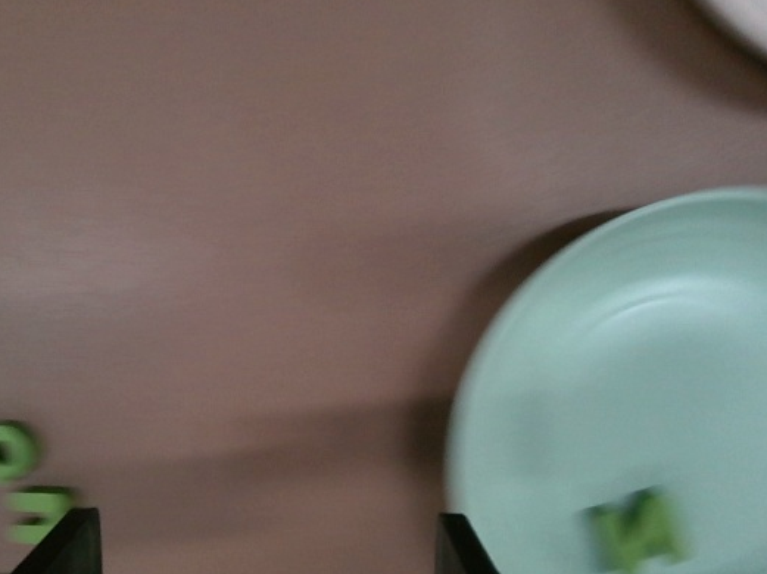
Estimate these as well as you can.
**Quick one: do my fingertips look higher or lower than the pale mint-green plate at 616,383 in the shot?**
lower

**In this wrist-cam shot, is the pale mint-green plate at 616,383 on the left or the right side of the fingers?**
right

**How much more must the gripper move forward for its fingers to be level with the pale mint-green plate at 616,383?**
about 7.1 centimeters

